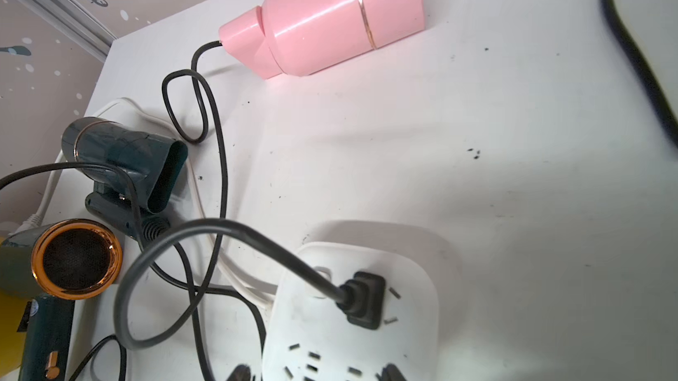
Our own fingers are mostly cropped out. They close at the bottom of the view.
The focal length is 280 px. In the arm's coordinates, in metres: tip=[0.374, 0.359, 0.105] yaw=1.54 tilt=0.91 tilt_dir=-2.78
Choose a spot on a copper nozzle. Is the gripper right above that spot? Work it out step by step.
Copper nozzle: at (76, 259)
Where the gripper would land: (369, 362)
Error right in the image ≈ -0.299 m
Error up in the image ≈ 0.077 m
Image right, in the arm's axes = (cos(yaw), sin(yaw)) = (cos(1.54), sin(1.54)) = (0.031, 1.000)
Image up, in the arm's axes = (-sin(yaw), cos(yaw)) = (-1.000, 0.031)
Move = error right * image right + error up * image up = -0.299 * (0.031, 1.000) + 0.077 * (-1.000, 0.031) = (-0.086, -0.297) m
New position = tip + move = (0.374, 0.359) + (-0.086, -0.297) = (0.288, 0.062) m
Distance to move = sqrt((-0.086)^2 + (-0.297)^2) = 0.309 m
Lined up (within 0.02 m)? 0.309 >= 0.02, so no
